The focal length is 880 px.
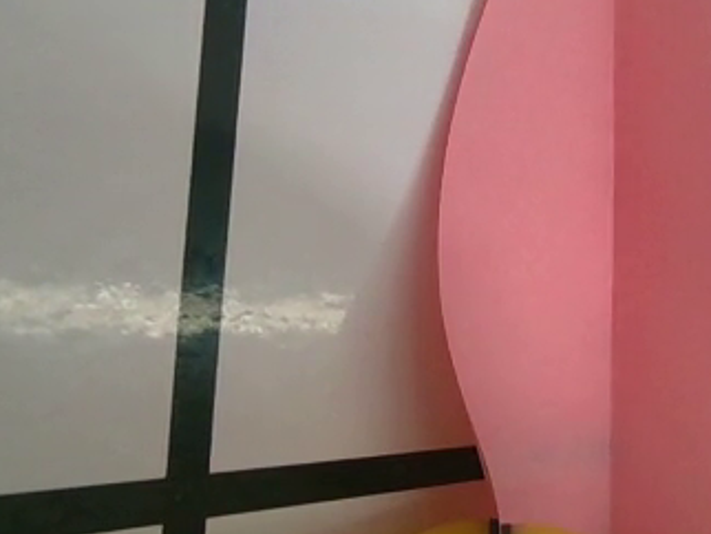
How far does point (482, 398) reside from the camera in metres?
0.095

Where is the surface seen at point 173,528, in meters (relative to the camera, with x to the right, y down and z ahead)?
(-0.015, 0.023, 0.079)

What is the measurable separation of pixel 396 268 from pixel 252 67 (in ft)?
0.082

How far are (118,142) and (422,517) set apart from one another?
0.164 ft

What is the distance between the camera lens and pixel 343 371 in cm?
8.8

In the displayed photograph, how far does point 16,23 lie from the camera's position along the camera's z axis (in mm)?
70

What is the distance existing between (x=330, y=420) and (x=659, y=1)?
0.064 metres

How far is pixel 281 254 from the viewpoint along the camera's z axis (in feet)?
0.276

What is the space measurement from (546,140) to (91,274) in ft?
0.171

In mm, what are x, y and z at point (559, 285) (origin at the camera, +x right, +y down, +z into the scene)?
(24, 2, 100)

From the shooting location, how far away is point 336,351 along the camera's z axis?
3.46 inches

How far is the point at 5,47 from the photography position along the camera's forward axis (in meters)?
0.070

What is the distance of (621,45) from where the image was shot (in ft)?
0.345

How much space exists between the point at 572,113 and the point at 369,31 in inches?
1.10

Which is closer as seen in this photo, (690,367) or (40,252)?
(40,252)

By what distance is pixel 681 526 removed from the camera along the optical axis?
3.91 inches

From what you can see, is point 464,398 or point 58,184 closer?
point 58,184

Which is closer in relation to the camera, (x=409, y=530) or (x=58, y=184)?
(x=58, y=184)

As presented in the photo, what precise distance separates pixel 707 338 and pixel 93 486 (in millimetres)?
67

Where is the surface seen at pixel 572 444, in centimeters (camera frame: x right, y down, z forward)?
(2.6, 2.1, 10.1)

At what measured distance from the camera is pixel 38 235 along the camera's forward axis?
72 mm
